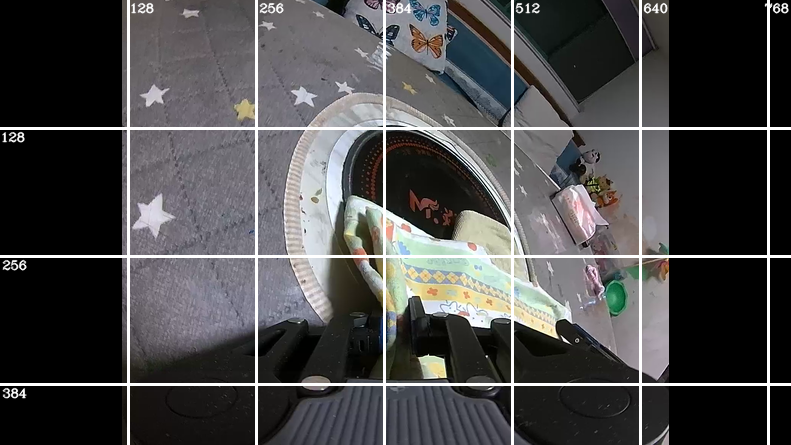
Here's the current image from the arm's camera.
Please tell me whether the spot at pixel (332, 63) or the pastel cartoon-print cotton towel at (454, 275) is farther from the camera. spot at pixel (332, 63)
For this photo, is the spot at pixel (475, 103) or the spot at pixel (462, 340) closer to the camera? spot at pixel (462, 340)
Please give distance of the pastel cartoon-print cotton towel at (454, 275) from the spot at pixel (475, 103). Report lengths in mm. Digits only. 1859
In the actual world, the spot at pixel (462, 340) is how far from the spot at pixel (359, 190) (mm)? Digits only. 154
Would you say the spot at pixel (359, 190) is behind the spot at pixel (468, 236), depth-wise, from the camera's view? No.
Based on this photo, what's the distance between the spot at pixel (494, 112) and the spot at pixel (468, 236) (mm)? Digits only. 1896
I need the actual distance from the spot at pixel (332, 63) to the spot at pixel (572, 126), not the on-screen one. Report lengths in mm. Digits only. 3002
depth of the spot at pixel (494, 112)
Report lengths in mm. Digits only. 1846
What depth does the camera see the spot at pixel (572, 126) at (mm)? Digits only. 2422
